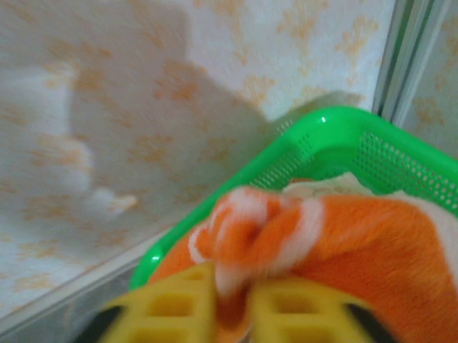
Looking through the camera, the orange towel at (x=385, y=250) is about 8.2 centimeters away.
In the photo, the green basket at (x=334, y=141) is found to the right of the gripper.
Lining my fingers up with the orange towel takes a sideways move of 4.5 centimeters to the right.
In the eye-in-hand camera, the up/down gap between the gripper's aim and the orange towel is 1.5 centimeters up.
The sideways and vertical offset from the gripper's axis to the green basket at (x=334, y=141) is 14.6 centimeters to the right and 6.6 centimeters down.
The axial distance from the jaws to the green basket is 30.7 centimeters.
